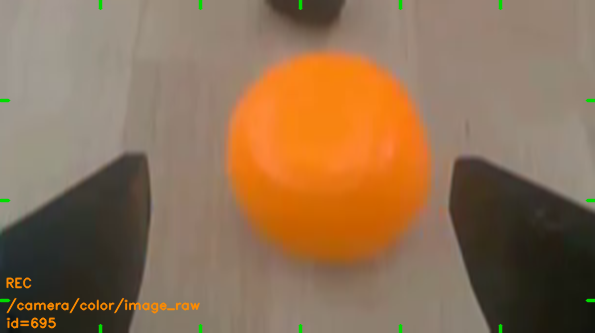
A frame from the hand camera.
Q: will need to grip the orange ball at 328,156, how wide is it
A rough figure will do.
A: Maybe 5 cm.
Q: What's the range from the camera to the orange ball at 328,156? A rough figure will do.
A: Its depth is about 14 cm.
